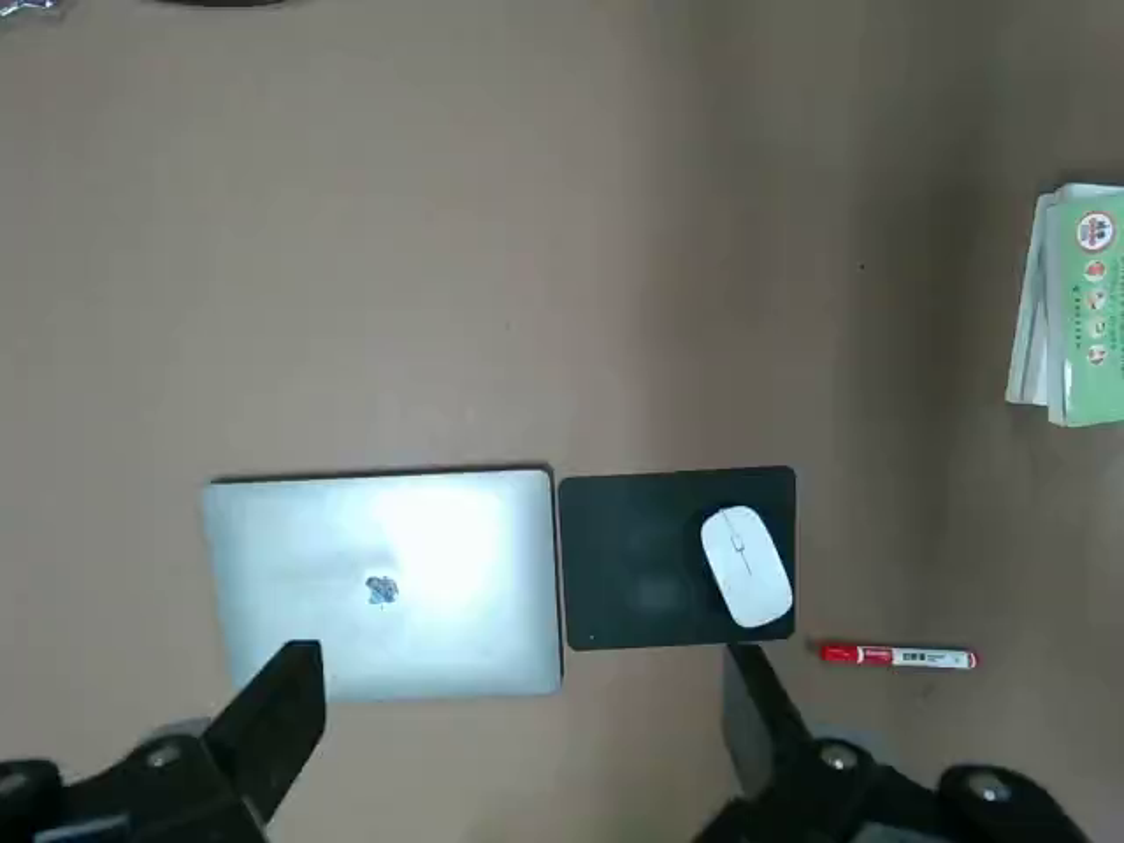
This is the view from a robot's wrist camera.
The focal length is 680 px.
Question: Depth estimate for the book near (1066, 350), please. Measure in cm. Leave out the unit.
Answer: 53.6

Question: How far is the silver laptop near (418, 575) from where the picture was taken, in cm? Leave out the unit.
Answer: 60.3

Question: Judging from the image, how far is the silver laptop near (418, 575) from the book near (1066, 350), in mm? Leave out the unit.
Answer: 566

